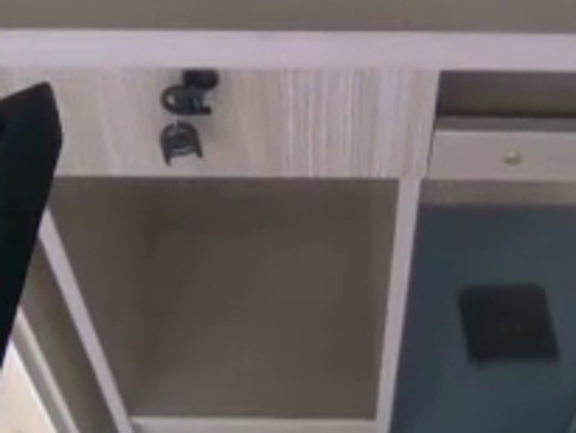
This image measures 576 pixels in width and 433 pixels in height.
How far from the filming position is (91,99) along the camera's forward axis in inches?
21.65

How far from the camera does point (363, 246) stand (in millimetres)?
1055

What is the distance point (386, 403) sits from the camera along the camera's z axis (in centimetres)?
89.9

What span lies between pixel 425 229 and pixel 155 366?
420 millimetres

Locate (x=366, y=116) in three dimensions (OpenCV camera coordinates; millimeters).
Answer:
(51, -62, 563)

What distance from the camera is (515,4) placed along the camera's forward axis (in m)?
0.51

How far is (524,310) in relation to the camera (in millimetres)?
1147

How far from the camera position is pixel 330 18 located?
508 mm

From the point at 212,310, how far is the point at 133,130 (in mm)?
470

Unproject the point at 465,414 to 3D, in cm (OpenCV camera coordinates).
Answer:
(20.8, 22.5, 107.8)

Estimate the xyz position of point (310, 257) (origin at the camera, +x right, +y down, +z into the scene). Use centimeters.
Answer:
(3.0, 4.3, 104.8)

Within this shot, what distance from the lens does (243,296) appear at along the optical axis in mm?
1022

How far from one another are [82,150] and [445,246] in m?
0.70

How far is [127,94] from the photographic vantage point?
0.54 metres

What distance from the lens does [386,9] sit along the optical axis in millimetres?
511
